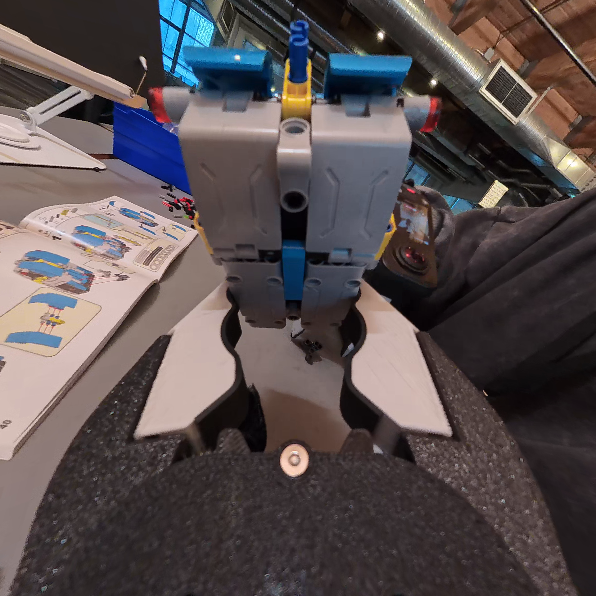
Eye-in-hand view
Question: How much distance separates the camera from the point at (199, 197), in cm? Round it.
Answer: Approximately 7 cm.

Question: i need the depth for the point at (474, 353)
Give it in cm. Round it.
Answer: Approximately 31 cm.

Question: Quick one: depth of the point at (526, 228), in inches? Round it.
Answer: Approximately 13 in.

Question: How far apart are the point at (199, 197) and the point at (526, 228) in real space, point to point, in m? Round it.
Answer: Approximately 0.41 m.

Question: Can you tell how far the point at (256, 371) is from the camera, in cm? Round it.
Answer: Approximately 24 cm.

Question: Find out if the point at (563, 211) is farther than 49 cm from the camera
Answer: No.

